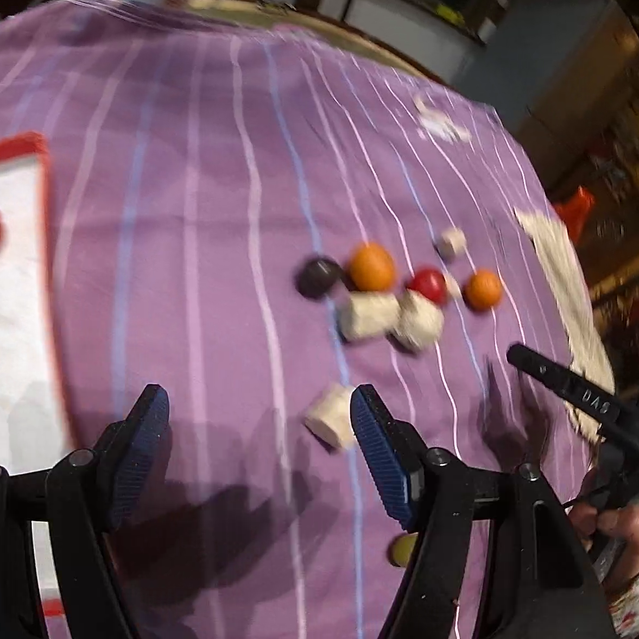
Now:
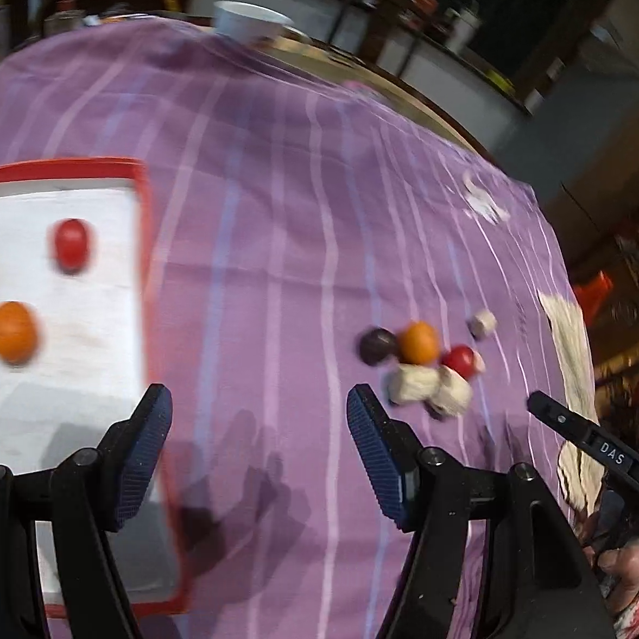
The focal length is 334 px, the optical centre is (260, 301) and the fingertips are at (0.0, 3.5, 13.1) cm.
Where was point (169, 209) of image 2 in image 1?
[78, 176]
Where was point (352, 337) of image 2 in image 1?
[287, 271]
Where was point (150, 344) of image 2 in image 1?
[60, 311]
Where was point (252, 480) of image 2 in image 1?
[190, 449]
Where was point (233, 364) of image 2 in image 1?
[148, 318]
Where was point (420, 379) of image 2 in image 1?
[376, 309]
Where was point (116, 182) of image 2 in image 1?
[21, 159]
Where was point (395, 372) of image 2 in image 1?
[346, 305]
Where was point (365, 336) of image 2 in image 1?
[303, 268]
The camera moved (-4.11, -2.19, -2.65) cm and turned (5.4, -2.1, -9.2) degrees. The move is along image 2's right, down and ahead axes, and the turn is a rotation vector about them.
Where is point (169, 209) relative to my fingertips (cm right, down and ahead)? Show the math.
Same point in image 1: (78, 176)
Lens distortion: too large to triangulate
Estimated depth ≈ 24.8 cm
Right of the camera ≈ -7.1 cm
Down from the camera ≈ -7.2 cm
Offset = (right, down, depth) − fingertips = (-7.1, -7.2, 24.8) − (0.0, 3.5, 13.1) = (-7.1, -10.7, 11.7) cm
Would the fingertips close on that exact spot? no
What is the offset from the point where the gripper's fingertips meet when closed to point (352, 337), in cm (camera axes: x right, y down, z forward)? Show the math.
Same point in image 1: (287, 271)
Lens distortion: small
Corrected for the turn = (287, 271) rotated by (-5.4, 2.1, 9.2) degrees = (301, 308)
Disparity in x = 301 − 352 = -51 px
Pixels from centre = 301 − 260 = 41 px
Depth = (focal length × move right − pixels from centre × move ahead) ÷ disparity = (334 × (-4.11) − 41 × (-2.65)) ÷ (-51) = (-1372.74 − (-108.65)) ÷ (-51) = -1264.09 ÷ (-51) = 24.8 cm
Right of the camera ≈ 7.0 cm
Down from the camera ≈ 2.8 cm
Offset = (right, down, depth) − fingertips = (7.0, 2.8, 24.8) − (0.0, 3.5, 13.1) = (7.0, -0.7, 11.7) cm
Would the fingertips close on that exact spot? no
